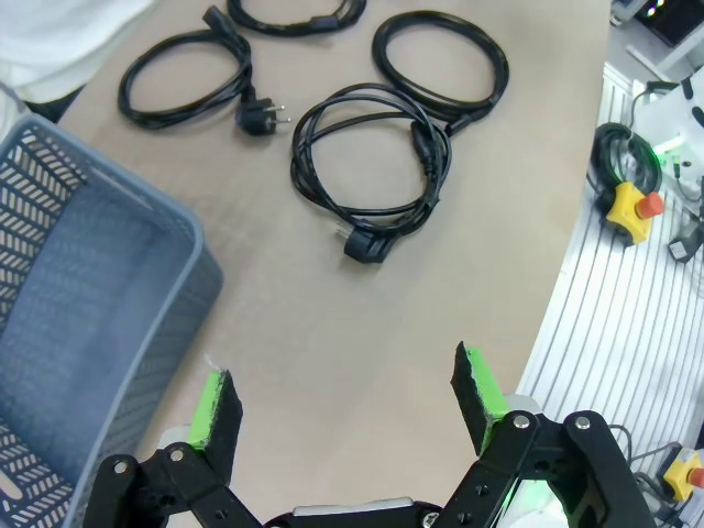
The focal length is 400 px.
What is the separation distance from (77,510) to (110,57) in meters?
0.493

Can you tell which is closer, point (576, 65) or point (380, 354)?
point (380, 354)

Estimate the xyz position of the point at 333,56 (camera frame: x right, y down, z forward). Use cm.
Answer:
(-2.2, -24.7, 41.6)

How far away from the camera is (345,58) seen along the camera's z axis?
1.370ft

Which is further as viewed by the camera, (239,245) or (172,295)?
(239,245)

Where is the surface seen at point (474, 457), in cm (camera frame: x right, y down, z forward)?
(12.1, 18.5, 35.4)

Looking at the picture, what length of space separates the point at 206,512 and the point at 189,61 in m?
0.468

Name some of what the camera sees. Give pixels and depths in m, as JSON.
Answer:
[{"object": "red button", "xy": [652, 205], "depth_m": 0.492}]

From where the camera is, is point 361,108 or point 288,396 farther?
point 361,108

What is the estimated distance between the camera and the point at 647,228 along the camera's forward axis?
1.737 feet

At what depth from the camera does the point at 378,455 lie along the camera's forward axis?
34.5 centimetres

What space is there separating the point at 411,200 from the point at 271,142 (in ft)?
0.509

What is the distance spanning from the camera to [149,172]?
0.369m

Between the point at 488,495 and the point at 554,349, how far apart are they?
0.540 meters

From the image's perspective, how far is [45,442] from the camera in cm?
30.1

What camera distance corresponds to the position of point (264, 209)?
375 mm

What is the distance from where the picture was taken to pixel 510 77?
442 millimetres

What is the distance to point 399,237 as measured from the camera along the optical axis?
0.373m
